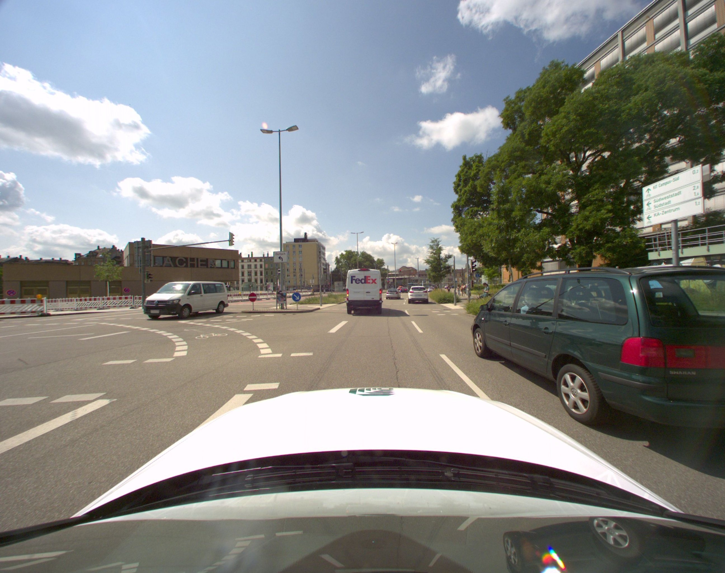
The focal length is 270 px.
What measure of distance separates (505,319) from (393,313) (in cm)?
1109

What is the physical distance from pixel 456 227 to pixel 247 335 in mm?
27402

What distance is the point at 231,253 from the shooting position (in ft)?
135

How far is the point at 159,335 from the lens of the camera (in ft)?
29.8

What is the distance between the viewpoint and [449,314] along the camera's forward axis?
14704mm

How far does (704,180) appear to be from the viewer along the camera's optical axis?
4.28m

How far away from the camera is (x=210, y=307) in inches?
628

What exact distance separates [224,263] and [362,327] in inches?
1481

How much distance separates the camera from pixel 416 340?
7.82 m

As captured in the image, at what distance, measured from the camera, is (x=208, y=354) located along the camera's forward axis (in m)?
6.33

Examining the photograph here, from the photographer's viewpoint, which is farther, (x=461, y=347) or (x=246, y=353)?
(x=461, y=347)

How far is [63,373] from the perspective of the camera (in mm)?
4925

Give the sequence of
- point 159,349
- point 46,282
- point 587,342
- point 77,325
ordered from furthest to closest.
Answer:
point 46,282, point 77,325, point 159,349, point 587,342

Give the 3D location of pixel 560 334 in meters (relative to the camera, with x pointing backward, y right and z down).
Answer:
(-3.28, 2.34, 0.59)

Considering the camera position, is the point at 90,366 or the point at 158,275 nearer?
the point at 90,366

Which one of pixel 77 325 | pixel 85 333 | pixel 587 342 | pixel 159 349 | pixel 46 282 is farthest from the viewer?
pixel 46 282

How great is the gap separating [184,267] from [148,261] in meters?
14.2

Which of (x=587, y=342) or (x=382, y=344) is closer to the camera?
(x=587, y=342)

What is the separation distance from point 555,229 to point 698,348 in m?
22.8

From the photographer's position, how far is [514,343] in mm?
4333

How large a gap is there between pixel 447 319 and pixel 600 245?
14648 millimetres

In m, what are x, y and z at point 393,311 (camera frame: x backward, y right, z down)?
(-17.41, 1.64, 1.66)

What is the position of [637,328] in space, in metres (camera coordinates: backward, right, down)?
(-2.40, 2.39, 0.38)
